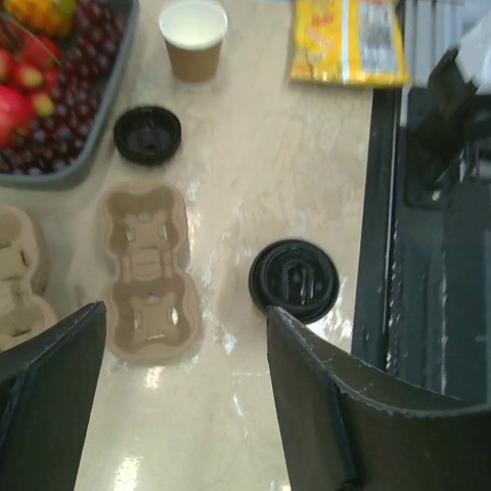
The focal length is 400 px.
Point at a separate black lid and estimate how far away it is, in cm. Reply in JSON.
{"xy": [293, 276], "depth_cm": 38.8}
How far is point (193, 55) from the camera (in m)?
0.522
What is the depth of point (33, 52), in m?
0.536
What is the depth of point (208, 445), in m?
0.429
